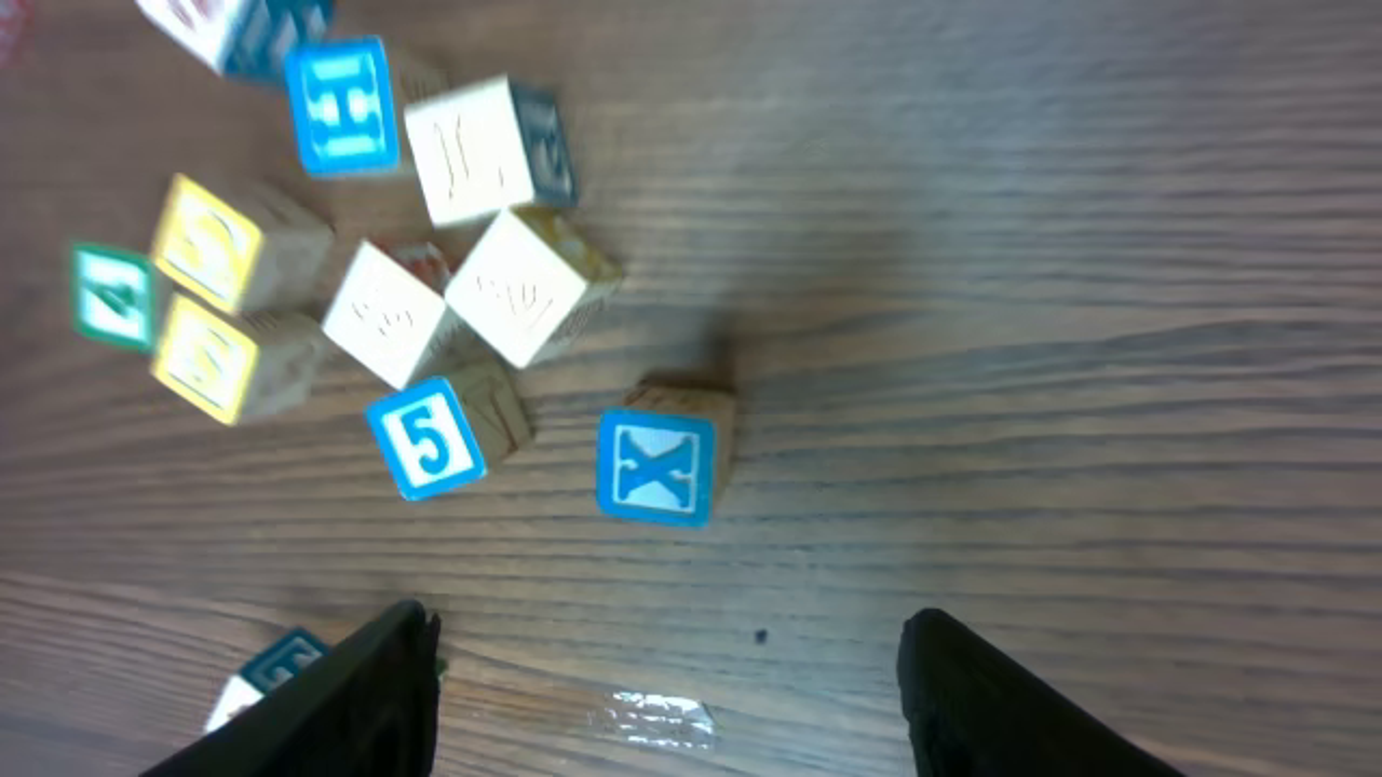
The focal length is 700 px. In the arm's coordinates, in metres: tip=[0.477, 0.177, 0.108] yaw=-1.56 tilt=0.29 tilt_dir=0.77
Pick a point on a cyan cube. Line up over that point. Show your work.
Cyan cube: pixel (670, 432)
Going straight down, the gripper lands at: (765, 422)
Gap right in the image: about -0.021 m
Gap up in the image: about 0.005 m
Image right, in the arm's axes = (cos(yaw), sin(yaw)) = (cos(-1.56), sin(-1.56)) = (0.011, -1.000)
Image up, in the arm's axes = (-sin(yaw), cos(yaw)) = (1.000, 0.011)
Move = gap right * image right + gap up * image up = -0.021 * (0.011, -1.000) + 0.005 * (1.000, 0.011) = (0.005, 0.021) m
Goal = tip + move = (0.477, 0.177) + (0.005, 0.021) = (0.482, 0.198) m
Distance to move = sqrt(0.005^2 + 0.021^2) = 0.022 m
Already lined up (within 0.02 m)? 0.022 >= 0.02, so no
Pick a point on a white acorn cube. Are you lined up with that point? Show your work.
White acorn cube: pixel (486, 137)
Going straight down, the gripper lands at: (765, 422)
Gap right in the image: about -0.068 m
Gap up in the image: about 0.078 m
Image right, in the arm's axes = (cos(yaw), sin(yaw)) = (cos(-1.56), sin(-1.56)) = (0.011, -1.000)
Image up, in the arm's axes = (-sin(yaw), cos(yaw)) = (1.000, 0.011)
Move = gap right * image right + gap up * image up = -0.068 * (0.011, -1.000) + 0.078 * (1.000, 0.011) = (0.077, 0.069) m
Goal = tip + move = (0.477, 0.177) + (0.077, 0.069) = (0.554, 0.246) m
Distance to move = sqrt(0.077^2 + 0.069^2) = 0.103 m
Lined up (within 0.02 m)? 0.103 >= 0.02, so no
